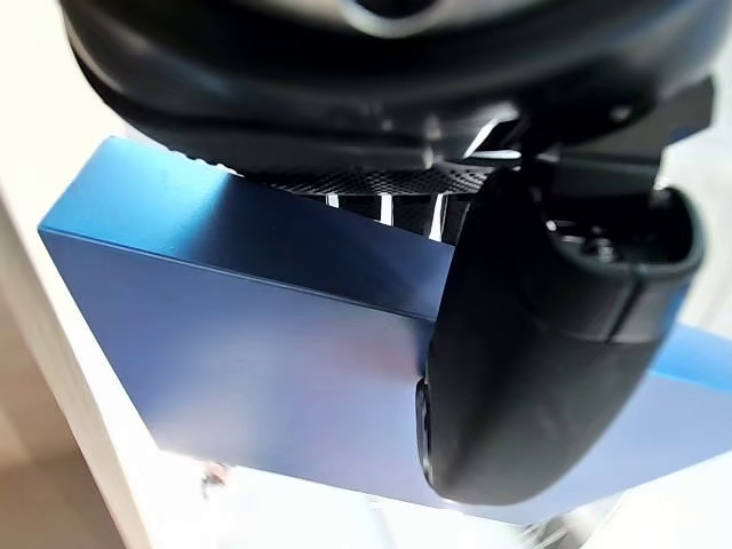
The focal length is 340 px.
closest between point column 150, row 93 and point column 138, row 178:
point column 150, row 93
camera depth of point column 488, row 498:
7 centimetres
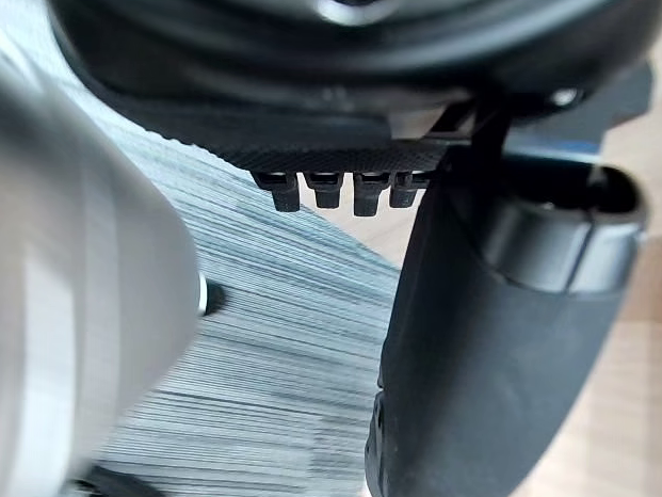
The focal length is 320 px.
closest between point column 376, row 256 and point column 587, row 60:
point column 587, row 60
camera depth of point column 391, row 271:
69 centimetres
